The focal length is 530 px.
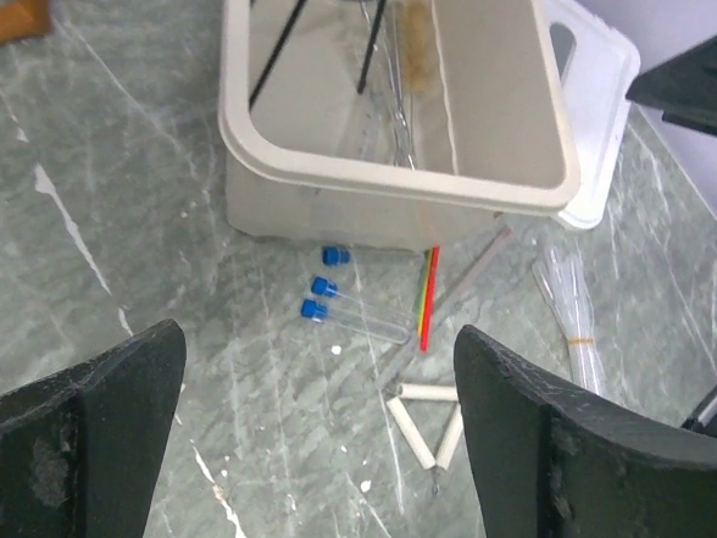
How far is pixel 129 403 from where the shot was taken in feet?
0.351

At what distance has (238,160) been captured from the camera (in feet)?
0.807

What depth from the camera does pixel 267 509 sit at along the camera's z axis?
0.330m

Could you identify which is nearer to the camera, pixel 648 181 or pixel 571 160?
pixel 571 160

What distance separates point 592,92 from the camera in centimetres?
56.6

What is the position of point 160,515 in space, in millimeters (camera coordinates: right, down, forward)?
(-118, 147, 306)

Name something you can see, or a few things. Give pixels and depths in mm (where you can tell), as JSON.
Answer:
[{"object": "blue-capped clear vials", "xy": [342, 294]}, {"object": "white rod triangle", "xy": [429, 420], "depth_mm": 393}, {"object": "brown bristle brush", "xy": [417, 48], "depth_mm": 469}]

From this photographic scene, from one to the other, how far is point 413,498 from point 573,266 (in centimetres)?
26.2

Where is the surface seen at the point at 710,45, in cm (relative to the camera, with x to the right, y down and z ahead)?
(16.8, -10.6, 25.5)

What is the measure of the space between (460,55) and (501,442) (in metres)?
0.398

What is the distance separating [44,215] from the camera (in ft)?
1.096

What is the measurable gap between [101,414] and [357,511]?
0.295m

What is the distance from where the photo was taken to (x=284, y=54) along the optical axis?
0.445 meters

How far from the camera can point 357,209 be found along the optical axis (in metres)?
0.306

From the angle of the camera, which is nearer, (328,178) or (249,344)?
(328,178)

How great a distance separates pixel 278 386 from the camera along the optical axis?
35.8 centimetres

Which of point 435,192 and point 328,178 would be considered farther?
point 435,192

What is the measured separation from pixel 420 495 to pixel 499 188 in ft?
0.728
